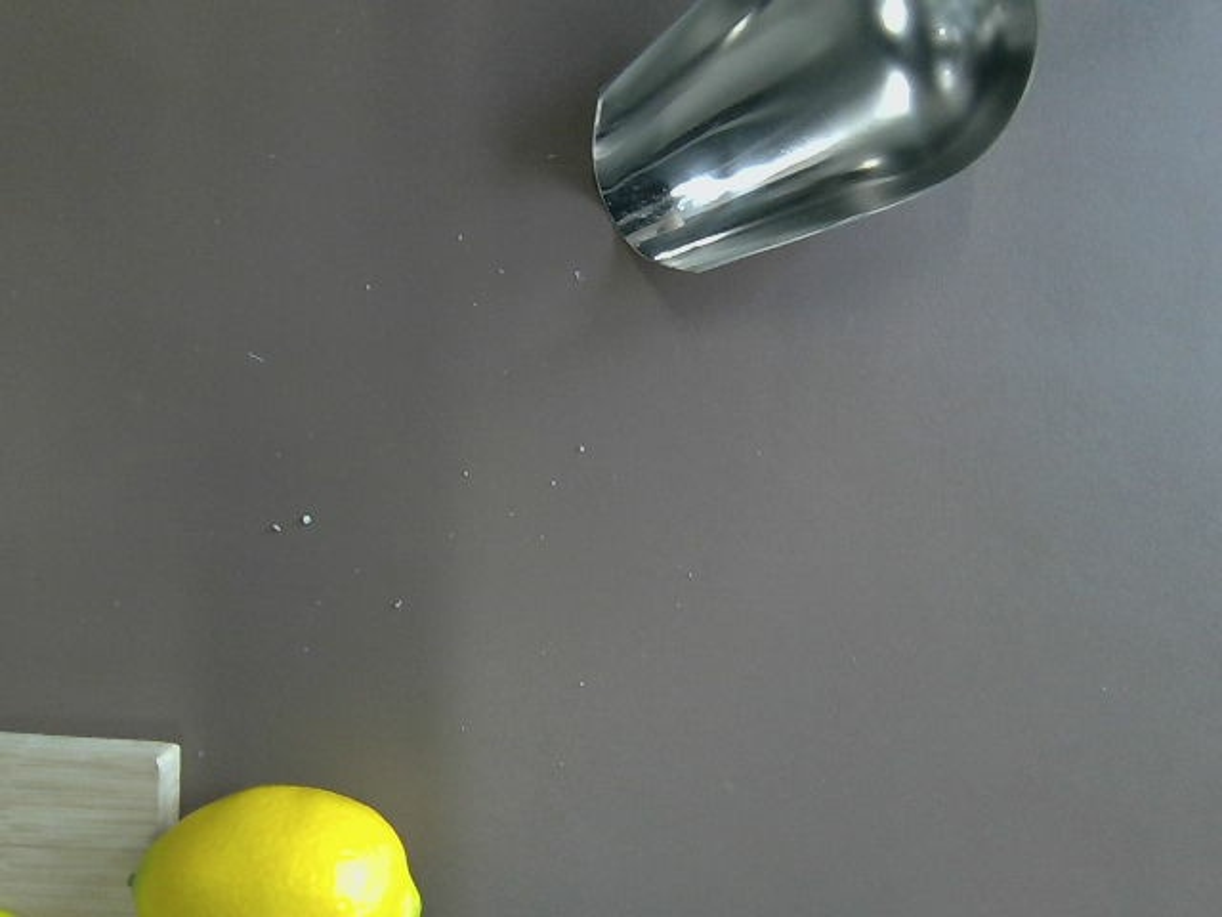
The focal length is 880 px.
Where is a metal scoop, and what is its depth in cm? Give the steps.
Location: (810, 115)
Edges: (592, 136), (997, 136)
Size in the image = 997 - 592 = 405 px
Real size ≈ 13.5 cm
Distance = focal length · real size / size in the image = 880 · 13.5 / 405 = 29.3 cm
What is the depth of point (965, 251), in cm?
33.0
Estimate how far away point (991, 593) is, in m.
0.34
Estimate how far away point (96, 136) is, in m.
0.31
